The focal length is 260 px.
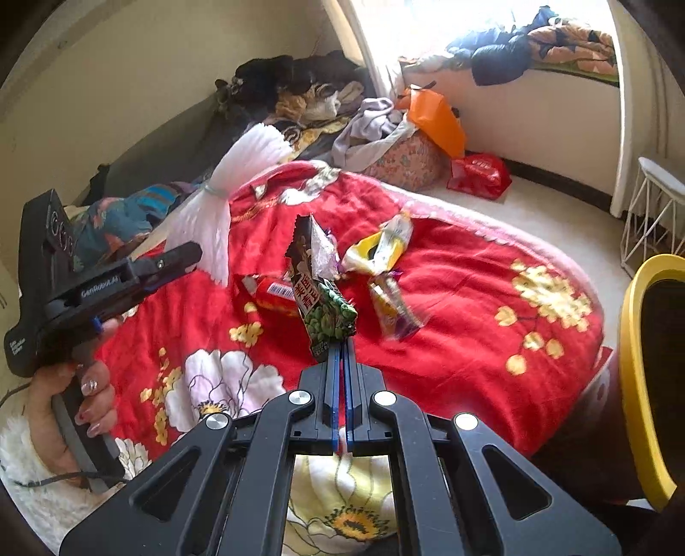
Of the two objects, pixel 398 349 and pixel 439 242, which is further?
pixel 439 242

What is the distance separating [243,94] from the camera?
1264 millimetres

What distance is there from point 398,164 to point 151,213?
1.390 metres

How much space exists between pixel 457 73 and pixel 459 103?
0.198 meters

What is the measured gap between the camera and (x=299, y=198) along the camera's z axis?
19.12 inches

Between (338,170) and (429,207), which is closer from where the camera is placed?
(429,207)

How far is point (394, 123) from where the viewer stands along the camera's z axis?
1.216m

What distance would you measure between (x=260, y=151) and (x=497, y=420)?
25.8 centimetres

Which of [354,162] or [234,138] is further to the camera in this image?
[234,138]

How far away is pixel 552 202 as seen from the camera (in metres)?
0.937

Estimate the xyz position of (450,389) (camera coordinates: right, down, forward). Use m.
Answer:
(0.074, 0.073, 0.156)

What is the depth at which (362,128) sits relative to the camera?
4.049 feet

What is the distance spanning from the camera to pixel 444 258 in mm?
254

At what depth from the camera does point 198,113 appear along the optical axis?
155.3cm

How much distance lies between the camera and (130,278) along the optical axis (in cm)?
11.7

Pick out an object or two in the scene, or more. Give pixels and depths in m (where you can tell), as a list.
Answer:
- red blanket [450, 308]: 0.207 m
- green snack packet [320, 294]: 0.120 m
- red bag [479, 175]: 1.125 m
- orange bag [434, 120]: 1.111 m
- red can [269, 290]: 0.237 m
- clear wrapper [394, 308]

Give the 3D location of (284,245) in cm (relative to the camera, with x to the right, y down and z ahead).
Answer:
(-8.1, -5.0, 36.7)

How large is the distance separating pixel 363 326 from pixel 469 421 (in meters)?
0.161
